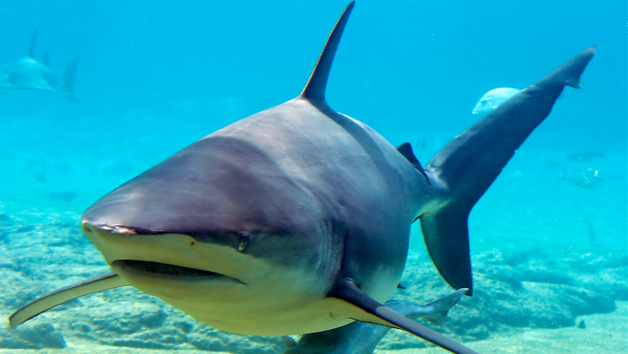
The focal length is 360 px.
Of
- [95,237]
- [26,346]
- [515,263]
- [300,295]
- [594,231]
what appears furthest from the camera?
[594,231]

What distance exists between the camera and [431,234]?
321cm

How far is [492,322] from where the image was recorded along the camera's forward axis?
6.12m

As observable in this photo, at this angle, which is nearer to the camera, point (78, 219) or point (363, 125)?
point (363, 125)

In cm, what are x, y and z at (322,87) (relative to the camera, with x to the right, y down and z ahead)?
(6, -64, 255)

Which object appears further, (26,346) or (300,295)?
(26,346)

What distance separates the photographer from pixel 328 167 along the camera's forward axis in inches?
77.3

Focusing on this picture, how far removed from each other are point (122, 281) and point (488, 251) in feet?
51.8

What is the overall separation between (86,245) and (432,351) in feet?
30.7

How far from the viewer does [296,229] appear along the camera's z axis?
55.2 inches

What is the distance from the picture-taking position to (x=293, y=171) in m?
1.71

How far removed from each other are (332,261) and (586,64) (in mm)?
2800

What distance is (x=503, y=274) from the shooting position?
344 inches

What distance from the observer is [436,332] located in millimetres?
1501

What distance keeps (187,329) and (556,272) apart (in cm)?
1225

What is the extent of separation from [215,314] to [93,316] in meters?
3.93

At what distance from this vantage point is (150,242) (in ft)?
3.20

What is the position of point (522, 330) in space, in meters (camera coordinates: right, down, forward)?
(3.71, 2.72, 6.39)

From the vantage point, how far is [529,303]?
7.36m

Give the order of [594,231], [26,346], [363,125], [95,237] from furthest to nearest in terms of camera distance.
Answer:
1. [594,231]
2. [26,346]
3. [363,125]
4. [95,237]

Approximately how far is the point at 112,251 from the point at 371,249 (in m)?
1.33

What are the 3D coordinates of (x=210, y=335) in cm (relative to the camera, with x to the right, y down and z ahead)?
(-125, 190, 432)

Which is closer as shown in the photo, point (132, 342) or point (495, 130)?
point (495, 130)
